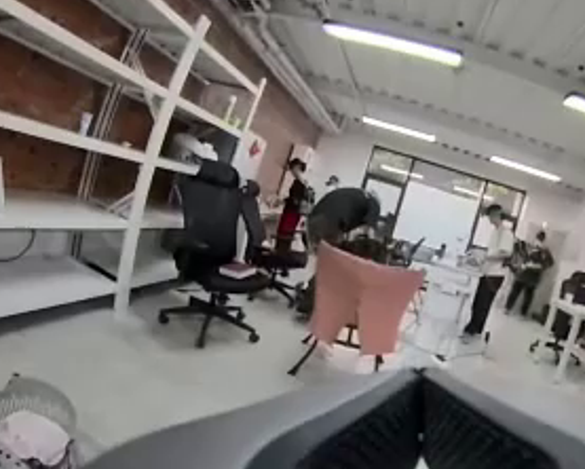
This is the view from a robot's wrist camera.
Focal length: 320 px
Is the pink chair near 357,301 in excess of 2ft from the lens? Answer yes or no.
=> Yes
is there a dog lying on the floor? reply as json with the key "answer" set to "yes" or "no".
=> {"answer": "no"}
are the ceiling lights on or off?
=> they're on
Determine whether the spot at pixel 499,332 is located at a distance greater than 20ft from the camera. Answer yes or no.
=> No
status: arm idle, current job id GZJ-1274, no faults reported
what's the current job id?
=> GZJ-1274
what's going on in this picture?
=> it's a tilted, blurry view of a busy workspace with people standing around, office chairs, a pink chair and white shelves against a brick wall.
